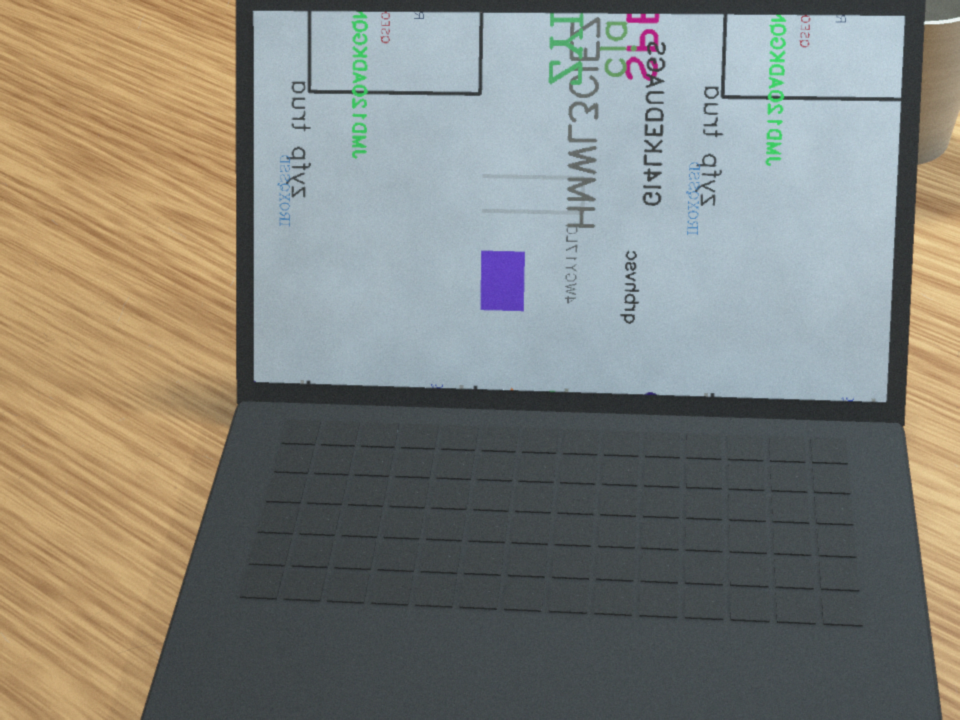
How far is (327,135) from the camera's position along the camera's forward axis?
2.595ft

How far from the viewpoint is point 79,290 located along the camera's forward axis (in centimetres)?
90.4

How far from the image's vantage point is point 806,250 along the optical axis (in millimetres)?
773

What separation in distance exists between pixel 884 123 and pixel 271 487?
32.6 cm

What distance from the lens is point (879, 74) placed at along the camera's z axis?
2.493 ft

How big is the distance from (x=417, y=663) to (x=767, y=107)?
0.982 ft

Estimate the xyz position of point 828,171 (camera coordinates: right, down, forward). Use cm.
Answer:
(16.0, -8.7, 76.8)

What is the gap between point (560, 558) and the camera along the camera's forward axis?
2.377 feet

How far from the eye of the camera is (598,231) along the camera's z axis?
783mm

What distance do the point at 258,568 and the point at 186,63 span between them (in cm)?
45.8

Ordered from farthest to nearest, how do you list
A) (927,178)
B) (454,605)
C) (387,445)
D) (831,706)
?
(927,178), (387,445), (454,605), (831,706)

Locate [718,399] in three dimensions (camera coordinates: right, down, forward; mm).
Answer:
(113, 19, 787)

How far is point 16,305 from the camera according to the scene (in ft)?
2.942

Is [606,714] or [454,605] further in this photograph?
[454,605]

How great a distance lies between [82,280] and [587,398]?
0.981 feet

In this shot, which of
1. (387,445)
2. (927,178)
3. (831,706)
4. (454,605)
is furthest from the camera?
(927,178)

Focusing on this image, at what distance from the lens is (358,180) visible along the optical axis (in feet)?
2.599

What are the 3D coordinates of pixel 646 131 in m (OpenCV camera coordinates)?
(0.077, -0.106, 0.774)

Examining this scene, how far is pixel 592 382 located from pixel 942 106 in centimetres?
28.6

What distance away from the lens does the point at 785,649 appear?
0.683 m

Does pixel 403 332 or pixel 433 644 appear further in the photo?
pixel 403 332

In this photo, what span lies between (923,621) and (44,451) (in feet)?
1.370
